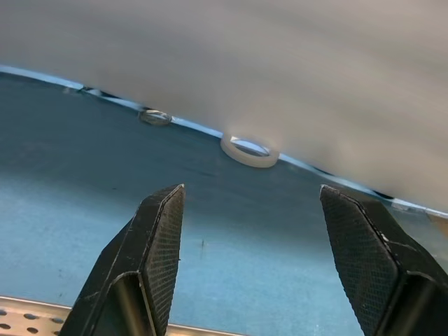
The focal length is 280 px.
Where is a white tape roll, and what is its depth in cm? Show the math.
Position in the image: (250, 160)
Opposite edges: (220, 143), (275, 163)
Apparent span = √((275 − 220)² + (163 − 143)²) = 59 px
Real span ≈ 9.2 cm
Depth = focal length × real span / apparent span = 280 × 9.2 / 59 = 43.7 cm
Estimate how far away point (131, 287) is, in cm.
6.2
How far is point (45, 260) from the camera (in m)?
0.204
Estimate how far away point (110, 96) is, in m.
0.476
